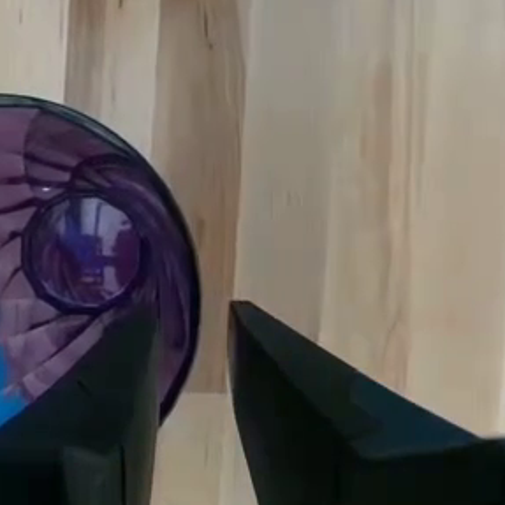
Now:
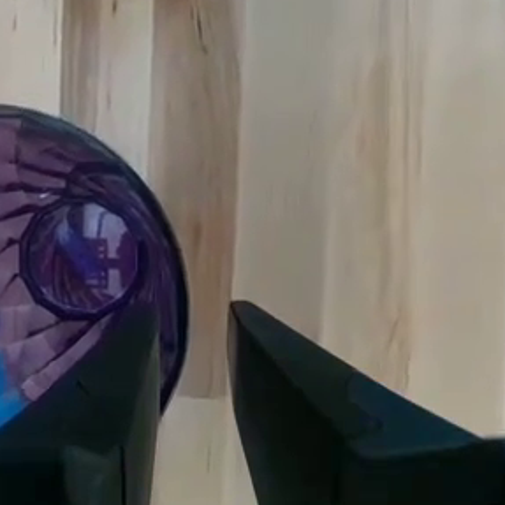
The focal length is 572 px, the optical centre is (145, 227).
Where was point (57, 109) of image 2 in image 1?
[63, 102]
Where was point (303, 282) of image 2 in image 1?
[304, 280]
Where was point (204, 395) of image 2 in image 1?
[204, 389]
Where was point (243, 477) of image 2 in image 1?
[241, 474]
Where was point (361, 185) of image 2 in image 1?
[363, 185]
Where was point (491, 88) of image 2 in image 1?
[494, 91]
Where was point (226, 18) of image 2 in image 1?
[231, 16]
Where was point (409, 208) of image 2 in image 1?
[410, 208]
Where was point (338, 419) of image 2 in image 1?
on the gripper
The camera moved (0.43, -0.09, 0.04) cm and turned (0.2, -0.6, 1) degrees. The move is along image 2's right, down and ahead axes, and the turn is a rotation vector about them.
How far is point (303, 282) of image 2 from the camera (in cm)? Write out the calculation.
Same point in image 1: (304, 280)
Lens distortion: small
Corrected for the turn = (304, 280) rotated by (-0.2, 0.6, -1) degrees = (311, 279)
Parallax in x = 311 − 303 = 8 px, too small to triangulate
Estimated depth ≈ 27.9 cm
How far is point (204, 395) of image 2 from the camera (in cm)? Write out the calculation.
Same point in image 1: (204, 389)
Lens distortion: small
Corrected for the turn = (204, 389) rotated by (-0.2, 0.6, -1) degrees = (213, 390)
Parallax in x = 213 − 204 = 9 px, too small to triangulate
Estimated depth ≈ 28.2 cm
